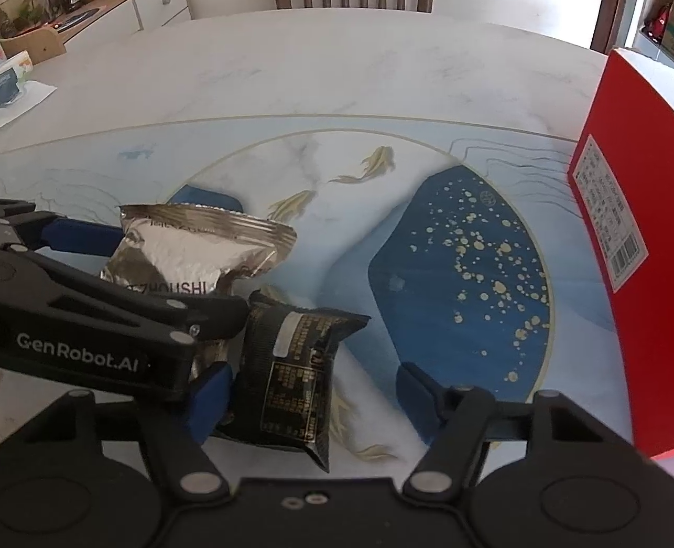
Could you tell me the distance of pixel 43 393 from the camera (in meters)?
0.161

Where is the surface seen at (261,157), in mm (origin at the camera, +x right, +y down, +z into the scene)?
(-52, -81, 260)

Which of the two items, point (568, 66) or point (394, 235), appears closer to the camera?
point (394, 235)

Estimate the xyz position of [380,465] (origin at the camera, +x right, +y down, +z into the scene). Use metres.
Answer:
(0.019, 0.079, 0.147)

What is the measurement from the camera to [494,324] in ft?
0.600

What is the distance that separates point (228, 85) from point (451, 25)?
0.985 feet

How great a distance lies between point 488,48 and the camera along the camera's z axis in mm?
375

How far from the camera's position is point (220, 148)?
0.886 ft

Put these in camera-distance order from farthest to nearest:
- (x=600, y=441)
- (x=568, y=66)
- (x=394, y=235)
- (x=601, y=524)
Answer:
(x=568, y=66) > (x=394, y=235) > (x=600, y=441) > (x=601, y=524)

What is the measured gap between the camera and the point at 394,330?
0.602ft

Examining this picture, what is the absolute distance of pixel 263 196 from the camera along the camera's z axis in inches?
9.37

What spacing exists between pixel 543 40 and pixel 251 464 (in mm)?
578

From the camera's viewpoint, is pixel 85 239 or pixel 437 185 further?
pixel 437 185

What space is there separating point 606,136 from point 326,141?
191 millimetres

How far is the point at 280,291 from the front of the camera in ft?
0.647

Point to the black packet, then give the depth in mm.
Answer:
[294,373], 123 mm

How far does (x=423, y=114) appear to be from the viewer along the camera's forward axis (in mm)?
288

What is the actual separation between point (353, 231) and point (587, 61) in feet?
1.477
